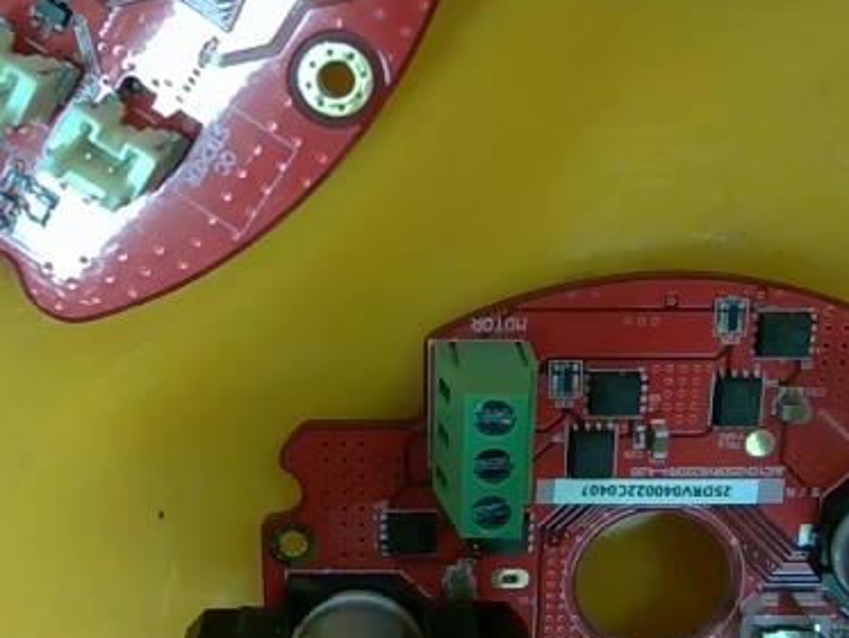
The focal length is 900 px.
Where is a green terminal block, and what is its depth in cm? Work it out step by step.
Location: (483, 406)
Opposite edges: (483, 340), (483, 538)
Apparent span = 538 − 340 = 198 px
Actual span ≈ 2.1 cm
Depth = focal length × actual span ÷ apparent span = 900 × 2.1 ÷ 198 = 9.5 cm
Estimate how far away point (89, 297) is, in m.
0.081
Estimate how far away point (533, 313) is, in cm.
9.7
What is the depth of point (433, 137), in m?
0.092
